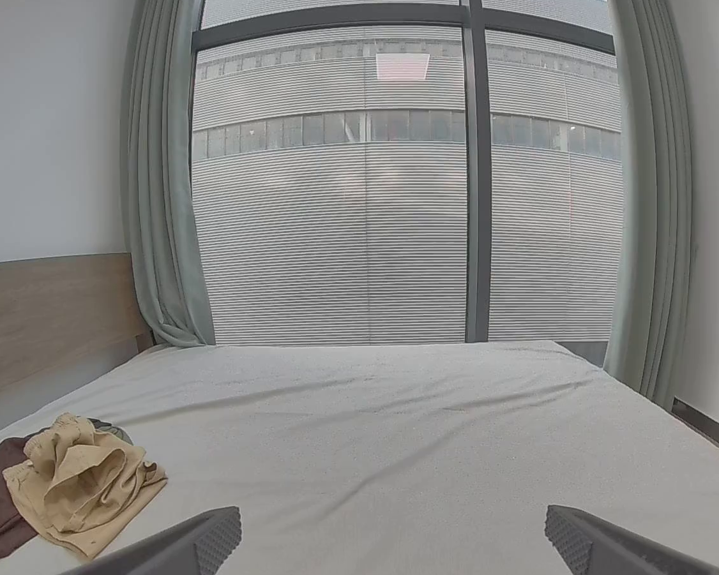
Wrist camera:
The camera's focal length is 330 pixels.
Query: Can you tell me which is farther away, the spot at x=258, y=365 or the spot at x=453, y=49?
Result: spot at x=453, y=49
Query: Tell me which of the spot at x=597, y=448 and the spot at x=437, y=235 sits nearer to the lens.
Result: spot at x=597, y=448
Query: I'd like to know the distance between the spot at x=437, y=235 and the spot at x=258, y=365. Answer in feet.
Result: 3.3
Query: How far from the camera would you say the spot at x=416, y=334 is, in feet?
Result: 5.3
